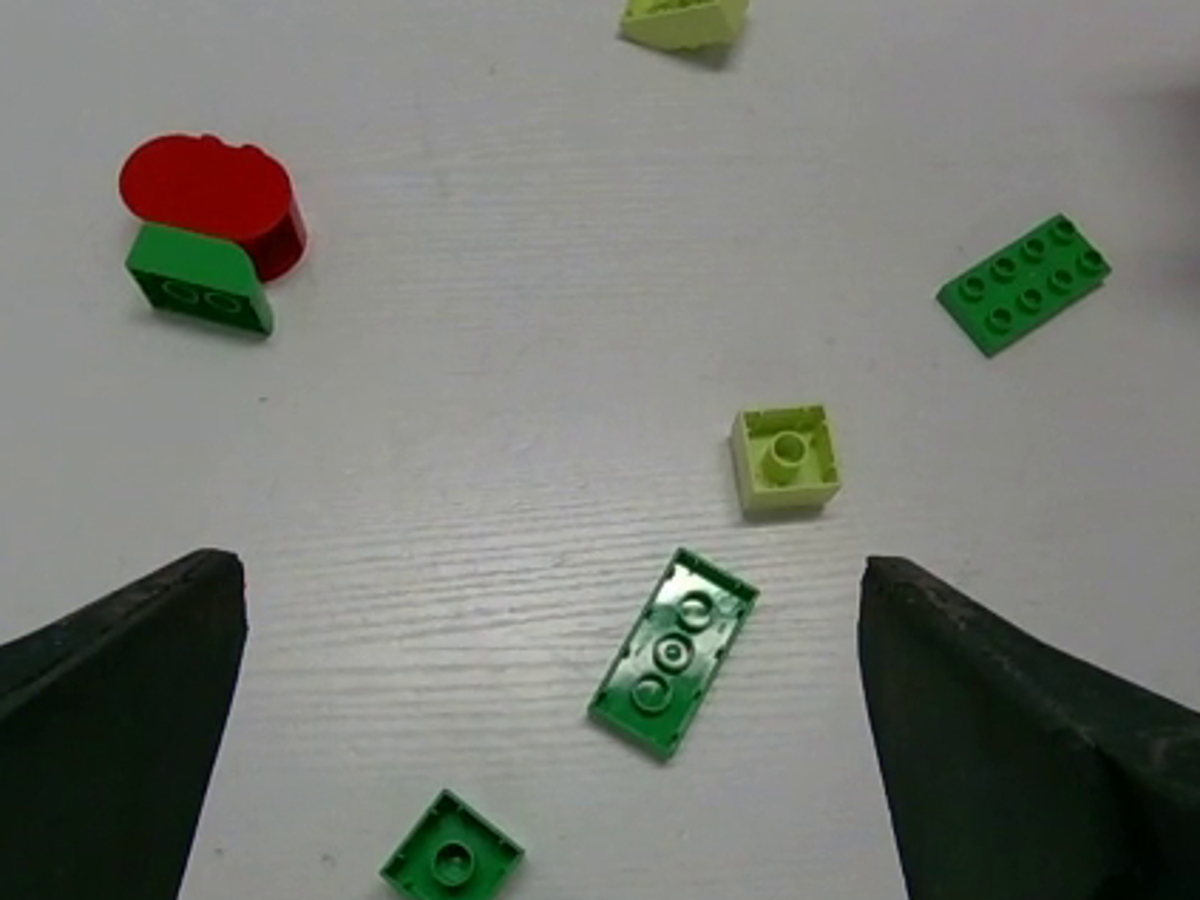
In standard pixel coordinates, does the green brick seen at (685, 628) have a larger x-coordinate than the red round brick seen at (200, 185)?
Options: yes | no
yes

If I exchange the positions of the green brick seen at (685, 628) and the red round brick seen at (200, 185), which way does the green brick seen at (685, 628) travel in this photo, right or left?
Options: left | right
left

